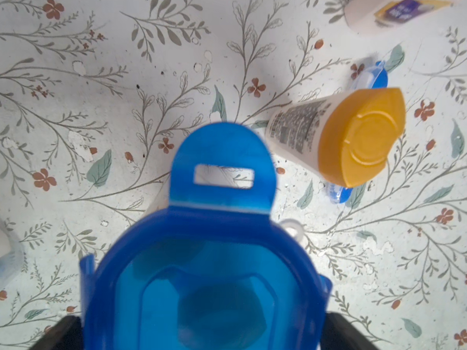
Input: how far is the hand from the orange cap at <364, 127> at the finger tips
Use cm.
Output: 9.8 cm
